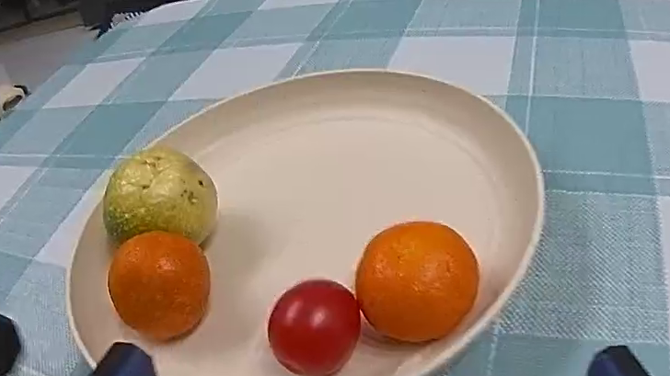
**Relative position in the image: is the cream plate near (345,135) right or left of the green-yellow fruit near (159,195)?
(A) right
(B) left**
A

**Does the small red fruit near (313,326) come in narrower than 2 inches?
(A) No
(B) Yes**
B

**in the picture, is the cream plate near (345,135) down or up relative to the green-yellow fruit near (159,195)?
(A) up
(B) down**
A

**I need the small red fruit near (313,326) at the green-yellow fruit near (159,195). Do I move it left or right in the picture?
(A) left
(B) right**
A

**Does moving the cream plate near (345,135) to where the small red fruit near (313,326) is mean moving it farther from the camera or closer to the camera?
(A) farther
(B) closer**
B

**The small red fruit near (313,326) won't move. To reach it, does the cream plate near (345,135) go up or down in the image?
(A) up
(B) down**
B

